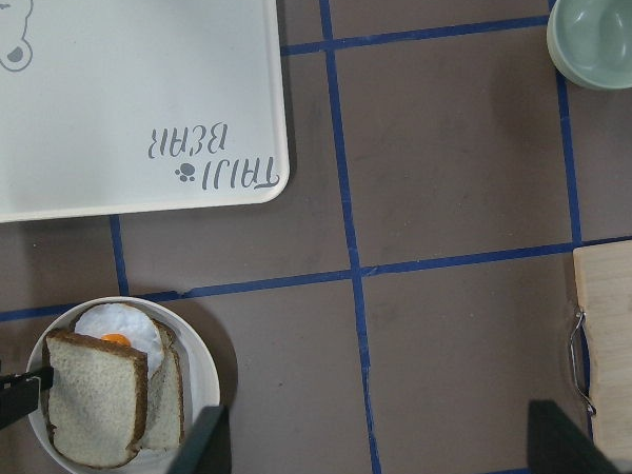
Camera distance of the bread seen at 97,402, in centimetres? Format: JSON
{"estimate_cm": 48.7}
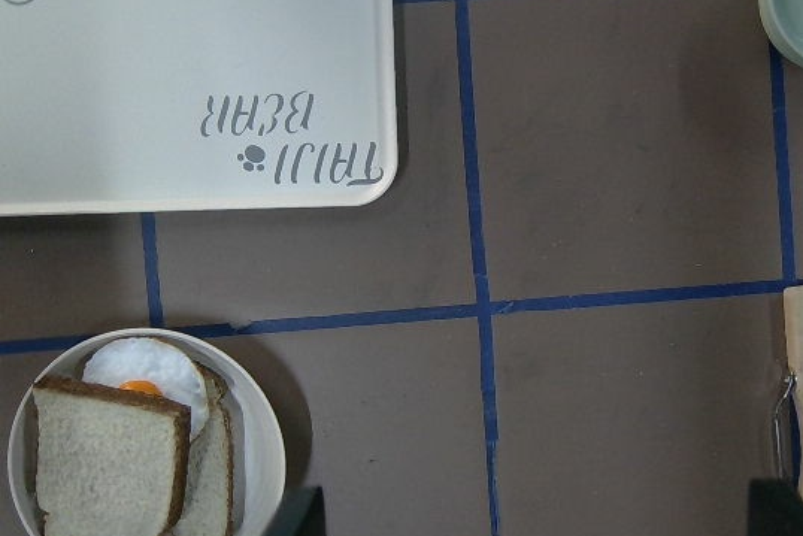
Camera distance of the plate seen at 260,448, in centimetres? Format: JSON
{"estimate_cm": 52.2}
